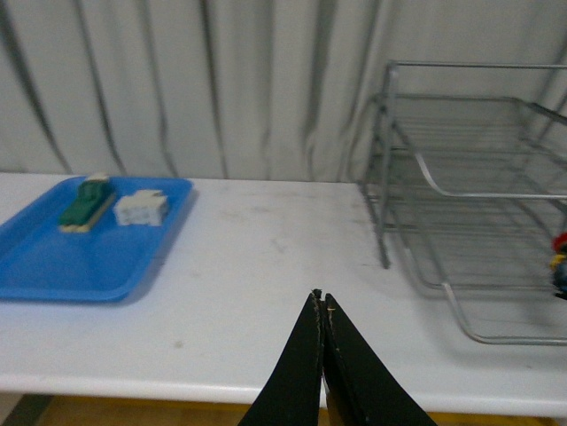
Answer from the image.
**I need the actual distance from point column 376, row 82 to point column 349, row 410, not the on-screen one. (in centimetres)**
It's about 59.8 cm.

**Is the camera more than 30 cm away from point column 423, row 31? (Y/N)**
Y

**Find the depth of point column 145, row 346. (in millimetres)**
I'd estimate 395 mm.

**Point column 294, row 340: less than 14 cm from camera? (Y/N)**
Y

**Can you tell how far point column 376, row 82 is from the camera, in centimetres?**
It's about 58.5 cm away.

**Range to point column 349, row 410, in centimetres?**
Somewhere near 6.8 cm.

